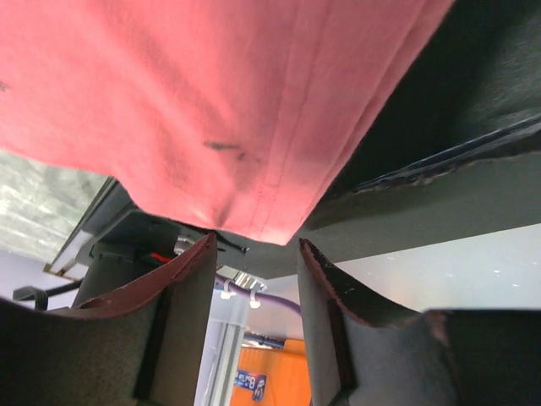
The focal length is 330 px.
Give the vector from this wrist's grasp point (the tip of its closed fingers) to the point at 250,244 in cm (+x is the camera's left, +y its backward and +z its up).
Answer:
(0.5, -4.0, -0.4)

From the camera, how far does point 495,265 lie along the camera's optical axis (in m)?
0.154

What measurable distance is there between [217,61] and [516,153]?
8.3cm

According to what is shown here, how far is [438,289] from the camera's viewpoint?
0.197 metres

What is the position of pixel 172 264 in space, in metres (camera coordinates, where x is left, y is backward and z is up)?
(0.031, -0.108, -0.019)

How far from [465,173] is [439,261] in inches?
3.03

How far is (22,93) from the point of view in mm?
110

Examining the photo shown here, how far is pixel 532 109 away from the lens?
7.7 cm

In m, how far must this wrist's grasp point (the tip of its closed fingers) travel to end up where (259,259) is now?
0.063

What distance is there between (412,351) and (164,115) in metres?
0.094

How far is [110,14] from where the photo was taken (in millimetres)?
76

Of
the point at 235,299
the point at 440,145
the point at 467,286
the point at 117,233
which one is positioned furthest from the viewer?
the point at 235,299

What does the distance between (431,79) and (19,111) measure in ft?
0.446

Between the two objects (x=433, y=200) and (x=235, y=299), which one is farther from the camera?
(x=235, y=299)

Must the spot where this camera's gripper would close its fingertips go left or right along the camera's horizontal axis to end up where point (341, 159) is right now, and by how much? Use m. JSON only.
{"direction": "right", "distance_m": 0.028}

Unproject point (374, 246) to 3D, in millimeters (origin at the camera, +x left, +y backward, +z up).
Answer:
(-51, -160, -20)

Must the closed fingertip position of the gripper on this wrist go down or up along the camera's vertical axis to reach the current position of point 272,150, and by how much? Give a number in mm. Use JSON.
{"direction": "up", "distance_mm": 35}

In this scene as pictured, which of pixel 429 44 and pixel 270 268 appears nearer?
pixel 429 44

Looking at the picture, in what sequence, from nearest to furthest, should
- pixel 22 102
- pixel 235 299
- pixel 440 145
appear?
1. pixel 440 145
2. pixel 22 102
3. pixel 235 299

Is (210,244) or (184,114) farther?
(210,244)

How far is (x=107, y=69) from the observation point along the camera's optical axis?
3.63 inches

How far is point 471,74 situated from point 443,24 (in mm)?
14

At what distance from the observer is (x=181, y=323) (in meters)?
0.093

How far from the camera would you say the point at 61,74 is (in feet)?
0.321

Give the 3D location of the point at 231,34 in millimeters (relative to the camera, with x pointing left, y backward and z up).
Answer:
(8, -73, 38)

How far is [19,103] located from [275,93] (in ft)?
0.312

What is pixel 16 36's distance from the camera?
0.088 meters
